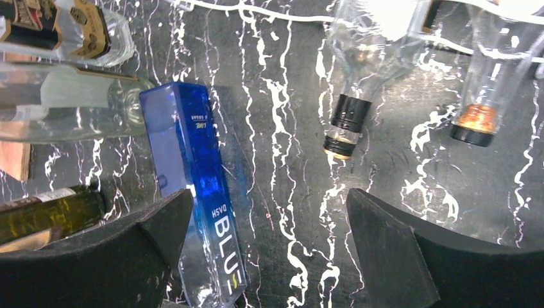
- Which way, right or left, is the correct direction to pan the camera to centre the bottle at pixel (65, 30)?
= left
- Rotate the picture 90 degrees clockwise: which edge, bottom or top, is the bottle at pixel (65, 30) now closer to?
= top
